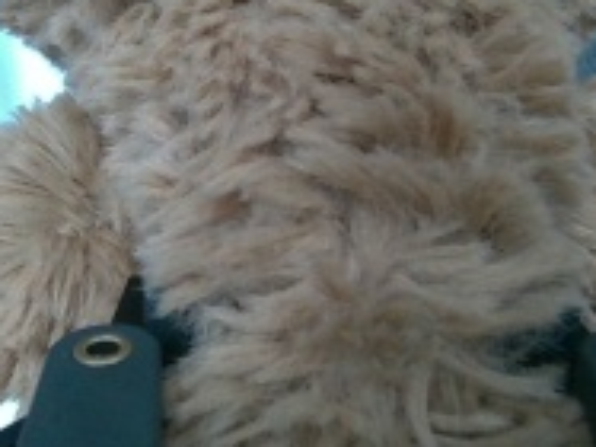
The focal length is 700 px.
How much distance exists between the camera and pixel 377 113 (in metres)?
0.08

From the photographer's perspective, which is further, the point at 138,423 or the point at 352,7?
the point at 352,7

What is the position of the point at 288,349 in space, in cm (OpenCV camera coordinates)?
(-0.1, 1.3, 7.4)

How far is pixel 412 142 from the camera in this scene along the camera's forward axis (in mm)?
81

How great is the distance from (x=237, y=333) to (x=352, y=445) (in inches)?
0.64

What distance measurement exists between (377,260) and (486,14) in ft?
0.12

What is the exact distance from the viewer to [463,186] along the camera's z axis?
3.14 inches

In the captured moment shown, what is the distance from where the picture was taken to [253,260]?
78 mm

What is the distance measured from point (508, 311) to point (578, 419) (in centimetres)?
1.2

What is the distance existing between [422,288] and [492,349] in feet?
0.03

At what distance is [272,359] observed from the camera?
73 mm

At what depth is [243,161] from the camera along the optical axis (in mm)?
81

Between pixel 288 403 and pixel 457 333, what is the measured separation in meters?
0.02

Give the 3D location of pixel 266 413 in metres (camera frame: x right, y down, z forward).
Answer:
(-0.003, 0.019, 0.071)

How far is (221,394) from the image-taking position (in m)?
0.07

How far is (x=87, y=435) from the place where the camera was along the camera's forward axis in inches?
2.37

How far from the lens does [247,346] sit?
7.4 cm

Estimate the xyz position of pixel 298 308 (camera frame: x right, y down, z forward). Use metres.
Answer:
(0.000, 0.009, 0.075)
